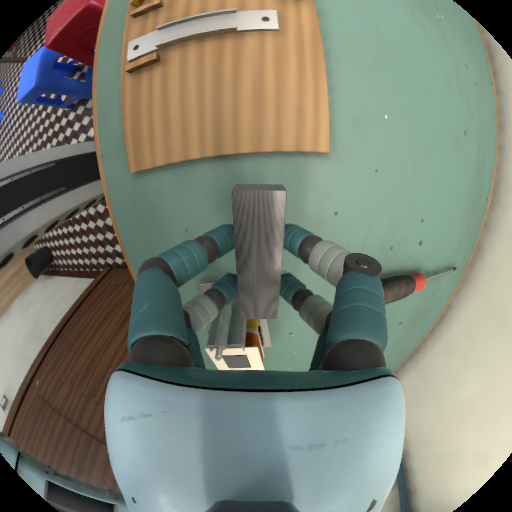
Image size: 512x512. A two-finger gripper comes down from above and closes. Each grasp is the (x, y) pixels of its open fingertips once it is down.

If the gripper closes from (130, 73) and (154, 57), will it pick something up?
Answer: No

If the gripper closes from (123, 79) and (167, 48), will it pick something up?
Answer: No

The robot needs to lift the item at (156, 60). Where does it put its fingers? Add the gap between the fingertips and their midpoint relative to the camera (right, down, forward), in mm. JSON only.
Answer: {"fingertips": [[143, 76], [144, 52]], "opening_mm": 30, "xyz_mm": [-101, -174, 92]}

